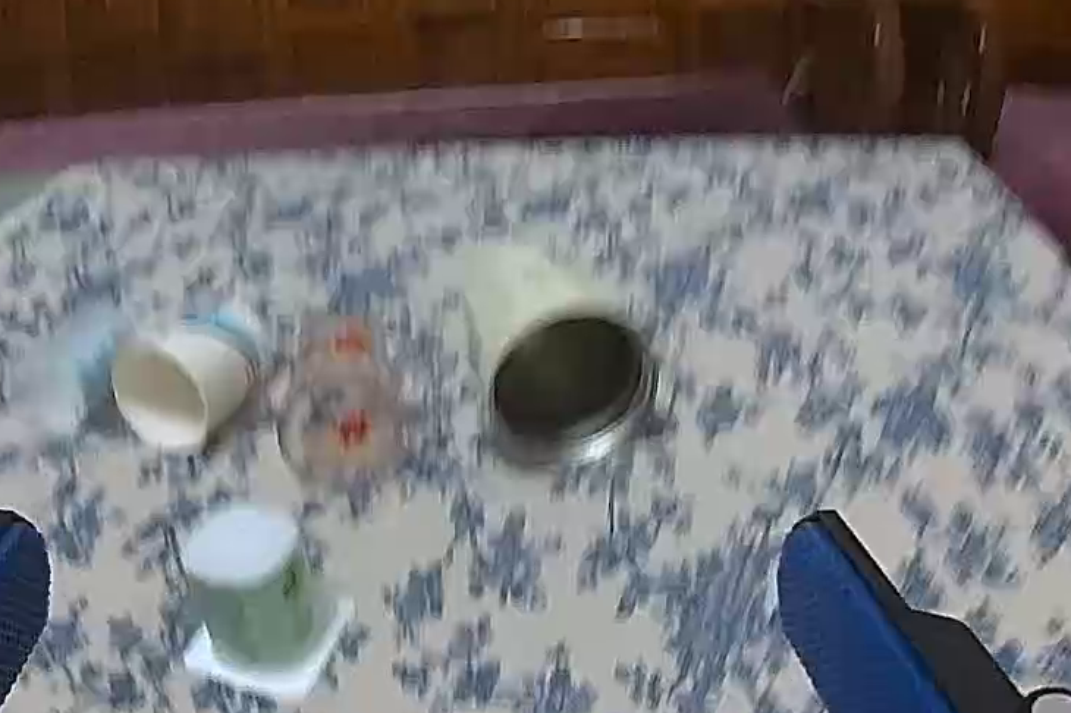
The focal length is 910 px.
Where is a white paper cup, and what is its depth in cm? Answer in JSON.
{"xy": [185, 379], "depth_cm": 49.4}
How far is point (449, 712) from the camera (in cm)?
33.5
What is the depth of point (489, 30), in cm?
151.2
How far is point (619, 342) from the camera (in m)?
0.464
